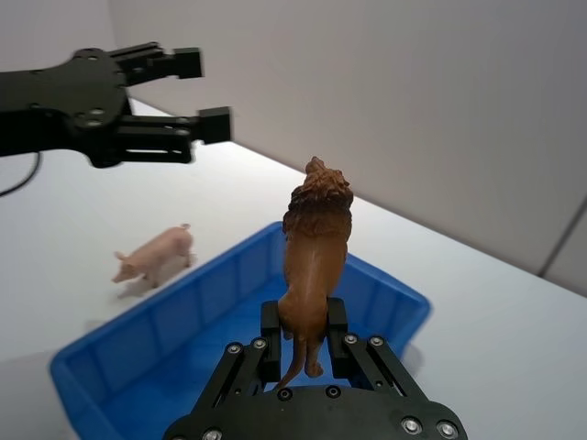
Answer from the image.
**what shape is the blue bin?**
It's rectangular with rounded corners and an open top.

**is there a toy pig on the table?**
yes, there is

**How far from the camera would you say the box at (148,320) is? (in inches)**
11.2 inches

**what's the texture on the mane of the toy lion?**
rough, sculpted tufts

